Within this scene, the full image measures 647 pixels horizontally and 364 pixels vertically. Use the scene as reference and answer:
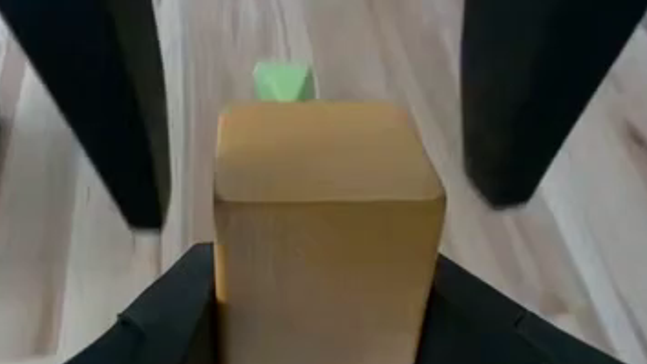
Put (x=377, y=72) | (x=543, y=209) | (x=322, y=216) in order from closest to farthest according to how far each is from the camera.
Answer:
1. (x=322, y=216)
2. (x=543, y=209)
3. (x=377, y=72)

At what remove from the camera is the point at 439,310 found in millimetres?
83

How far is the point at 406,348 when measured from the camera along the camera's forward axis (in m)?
0.088

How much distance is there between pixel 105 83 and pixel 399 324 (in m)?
0.052

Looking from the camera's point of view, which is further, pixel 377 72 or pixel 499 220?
pixel 377 72

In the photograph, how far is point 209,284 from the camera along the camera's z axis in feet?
0.281

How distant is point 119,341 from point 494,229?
8.82 inches

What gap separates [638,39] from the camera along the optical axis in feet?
1.081

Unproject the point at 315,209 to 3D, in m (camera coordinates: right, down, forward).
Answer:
(-0.001, 0.003, 0.074)

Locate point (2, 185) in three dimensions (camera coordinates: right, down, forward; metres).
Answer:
(-0.171, 0.002, 0.298)

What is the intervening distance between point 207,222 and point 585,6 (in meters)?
0.231

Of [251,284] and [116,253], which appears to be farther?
[116,253]

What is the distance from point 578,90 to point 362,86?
25.4 cm

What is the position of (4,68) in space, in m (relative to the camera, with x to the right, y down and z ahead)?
(-0.202, -0.072, 0.351)

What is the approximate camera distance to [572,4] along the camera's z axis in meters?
0.066

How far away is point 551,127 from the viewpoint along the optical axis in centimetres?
7.7

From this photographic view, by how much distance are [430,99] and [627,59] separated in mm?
103

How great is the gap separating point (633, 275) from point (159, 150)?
0.767ft

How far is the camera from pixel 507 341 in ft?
0.234

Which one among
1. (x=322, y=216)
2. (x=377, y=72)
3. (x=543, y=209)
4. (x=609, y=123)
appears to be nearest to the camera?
(x=322, y=216)

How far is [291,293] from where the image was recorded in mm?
80

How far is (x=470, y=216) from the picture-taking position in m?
0.274
